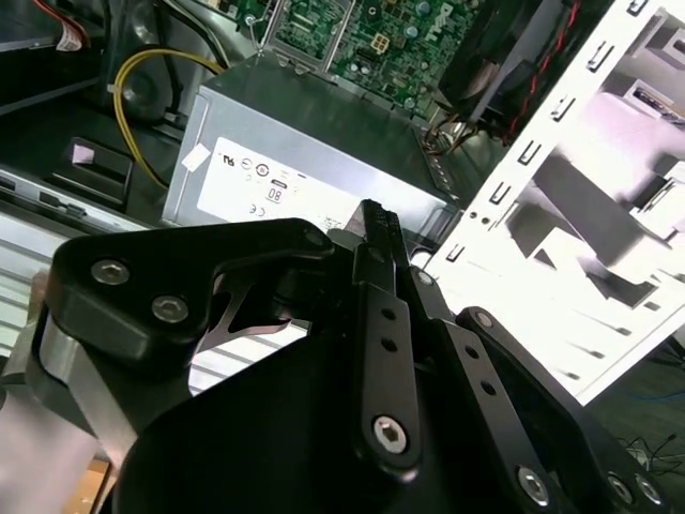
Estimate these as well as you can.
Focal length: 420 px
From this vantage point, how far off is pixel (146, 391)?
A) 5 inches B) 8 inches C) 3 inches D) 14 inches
C) 3 inches
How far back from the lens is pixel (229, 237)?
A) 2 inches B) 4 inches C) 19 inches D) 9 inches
B) 4 inches
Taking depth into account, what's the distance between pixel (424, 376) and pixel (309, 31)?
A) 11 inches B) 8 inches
A) 11 inches
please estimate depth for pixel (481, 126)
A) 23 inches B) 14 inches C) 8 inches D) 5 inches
C) 8 inches
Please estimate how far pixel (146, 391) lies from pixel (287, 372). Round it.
1 inch
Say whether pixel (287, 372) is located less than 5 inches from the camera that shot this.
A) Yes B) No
A) Yes
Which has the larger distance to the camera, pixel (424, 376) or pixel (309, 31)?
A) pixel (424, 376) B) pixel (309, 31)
B) pixel (309, 31)
